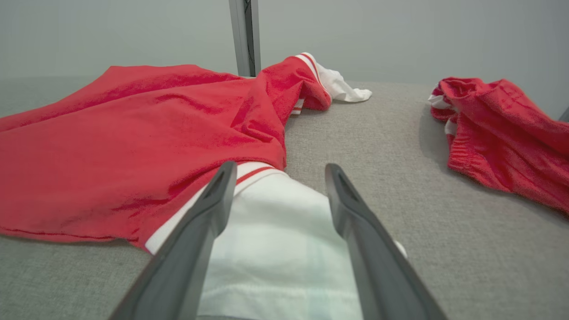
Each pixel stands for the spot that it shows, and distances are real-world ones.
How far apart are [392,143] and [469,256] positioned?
0.387 feet

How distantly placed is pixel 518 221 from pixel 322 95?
202 mm

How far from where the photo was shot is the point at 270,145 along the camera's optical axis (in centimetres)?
18.7

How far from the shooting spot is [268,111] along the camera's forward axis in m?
0.210

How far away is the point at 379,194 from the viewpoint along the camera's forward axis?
17.9 centimetres

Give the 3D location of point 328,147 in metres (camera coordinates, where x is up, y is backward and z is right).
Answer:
(0.012, -0.221, 0.042)

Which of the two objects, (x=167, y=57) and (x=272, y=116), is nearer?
(x=272, y=116)

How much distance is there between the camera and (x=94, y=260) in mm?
137

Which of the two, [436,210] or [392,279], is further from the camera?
[436,210]

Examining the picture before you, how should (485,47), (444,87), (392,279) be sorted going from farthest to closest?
(485,47), (444,87), (392,279)

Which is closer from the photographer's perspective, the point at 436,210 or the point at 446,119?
the point at 436,210

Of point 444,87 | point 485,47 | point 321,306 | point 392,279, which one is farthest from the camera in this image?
point 485,47

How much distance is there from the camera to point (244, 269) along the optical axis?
4.85 inches

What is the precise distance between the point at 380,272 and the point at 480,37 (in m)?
0.783

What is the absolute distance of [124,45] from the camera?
2.093 feet

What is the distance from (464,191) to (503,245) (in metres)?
0.047

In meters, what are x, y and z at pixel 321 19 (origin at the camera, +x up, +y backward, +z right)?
(0.366, -0.583, 0.095)

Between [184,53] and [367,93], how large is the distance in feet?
1.867

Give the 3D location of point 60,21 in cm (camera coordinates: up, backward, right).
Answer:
(39.6, -59.7, -63.8)

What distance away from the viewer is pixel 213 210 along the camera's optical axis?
8.0 cm

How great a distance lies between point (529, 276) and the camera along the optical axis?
13.6 cm

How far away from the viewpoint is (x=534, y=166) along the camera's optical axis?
166 mm

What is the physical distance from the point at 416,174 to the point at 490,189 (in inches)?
2.44
